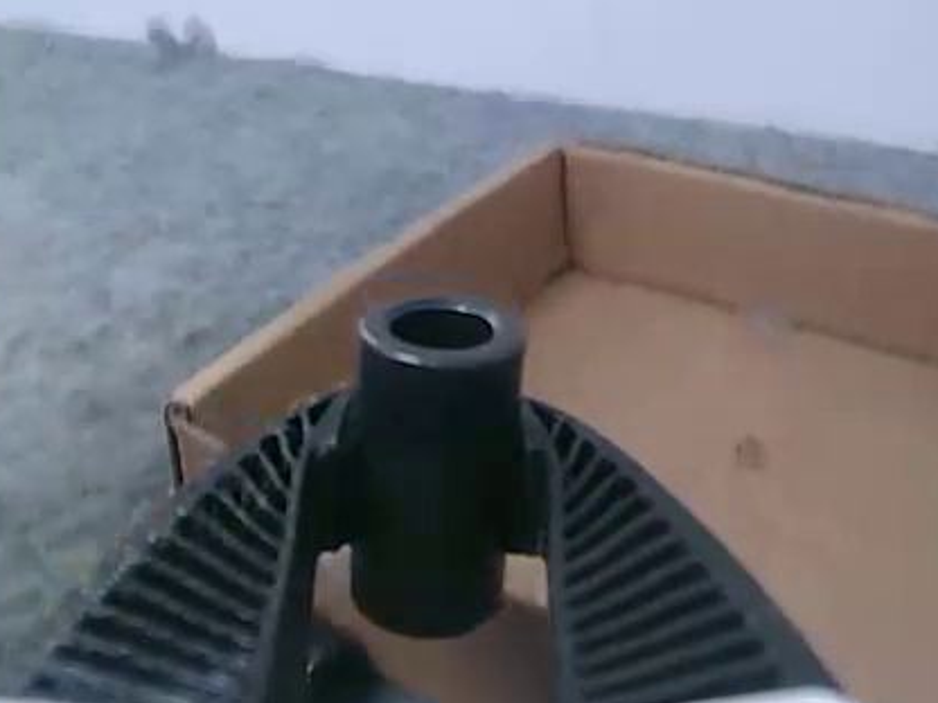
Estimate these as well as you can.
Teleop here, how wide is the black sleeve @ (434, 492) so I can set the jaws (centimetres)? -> 2 cm, roughly.
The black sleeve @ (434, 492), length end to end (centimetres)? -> I'd guess 4 cm.
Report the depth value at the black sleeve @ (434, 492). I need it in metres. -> Depth: 0.11 m.
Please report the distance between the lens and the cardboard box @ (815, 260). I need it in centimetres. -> The cardboard box @ (815, 260) sits about 27 cm away.
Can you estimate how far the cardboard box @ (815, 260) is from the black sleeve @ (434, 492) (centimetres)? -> ~19 cm
